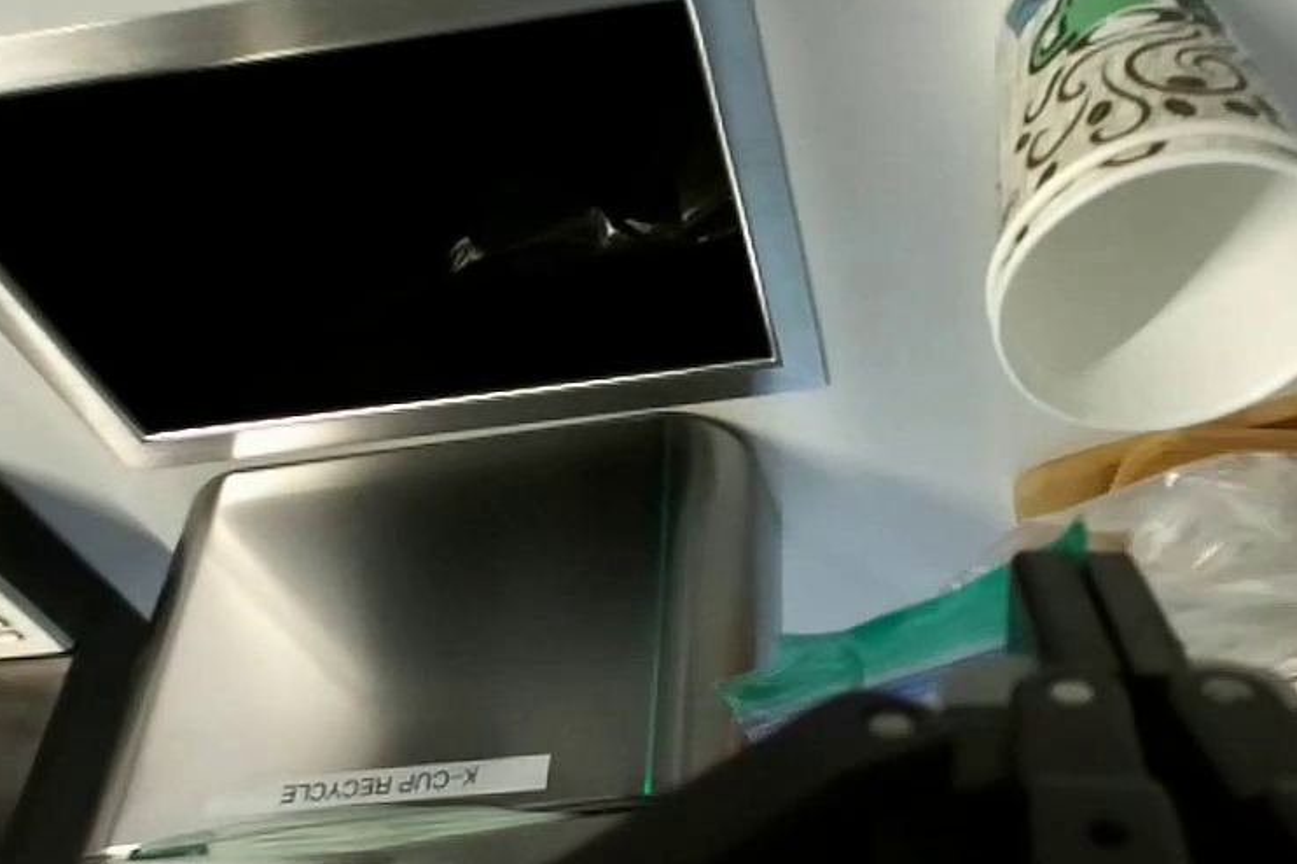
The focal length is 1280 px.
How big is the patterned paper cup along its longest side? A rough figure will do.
12 cm
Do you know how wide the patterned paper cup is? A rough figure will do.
8 cm
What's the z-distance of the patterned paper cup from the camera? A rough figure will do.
35 cm
